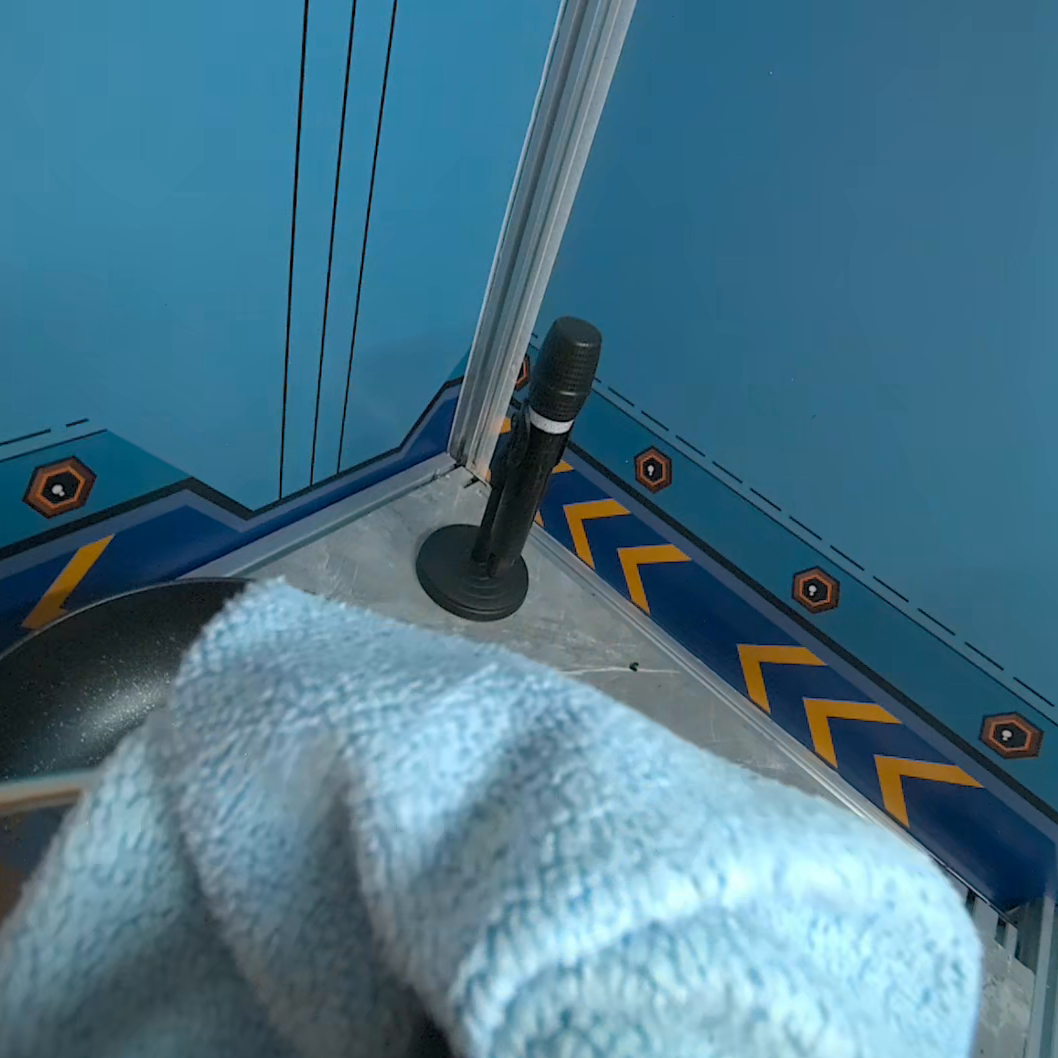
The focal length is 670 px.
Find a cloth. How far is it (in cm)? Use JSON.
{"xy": [396, 831], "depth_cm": 8.2}
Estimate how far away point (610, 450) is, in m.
0.741
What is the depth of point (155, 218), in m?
0.410
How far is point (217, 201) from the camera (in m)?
0.435
